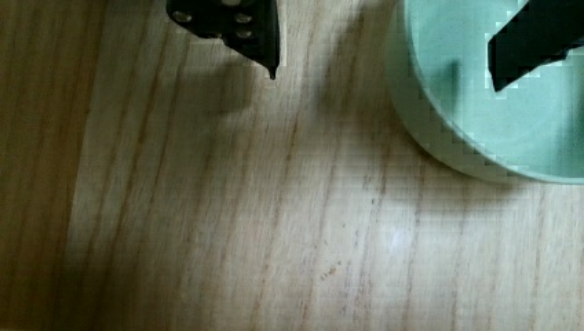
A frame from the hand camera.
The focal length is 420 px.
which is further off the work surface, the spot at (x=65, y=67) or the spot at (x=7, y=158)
the spot at (x=7, y=158)
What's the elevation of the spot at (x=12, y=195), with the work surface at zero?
~4.1 centimetres
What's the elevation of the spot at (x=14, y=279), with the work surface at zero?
~3.2 centimetres
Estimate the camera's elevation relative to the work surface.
~19.0 centimetres
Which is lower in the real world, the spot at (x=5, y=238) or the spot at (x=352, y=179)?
the spot at (x=352, y=179)
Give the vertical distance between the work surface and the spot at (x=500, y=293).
~0.0 centimetres
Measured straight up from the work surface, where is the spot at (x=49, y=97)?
~3.1 centimetres
